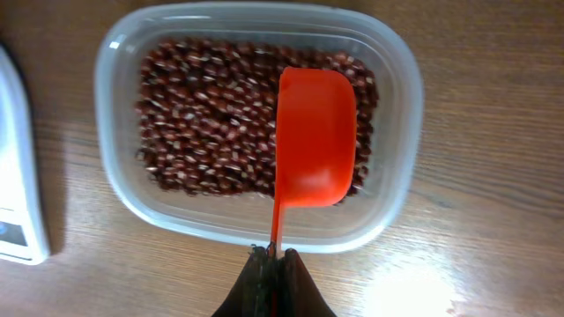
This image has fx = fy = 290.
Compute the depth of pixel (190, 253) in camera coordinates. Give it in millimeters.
251 mm

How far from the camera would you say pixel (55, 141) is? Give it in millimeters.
251 mm

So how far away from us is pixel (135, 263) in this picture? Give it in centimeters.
26.5 cm

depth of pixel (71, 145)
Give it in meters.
0.249 m

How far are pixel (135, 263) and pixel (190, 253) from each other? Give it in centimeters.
6.0 cm

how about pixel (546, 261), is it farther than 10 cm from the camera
yes

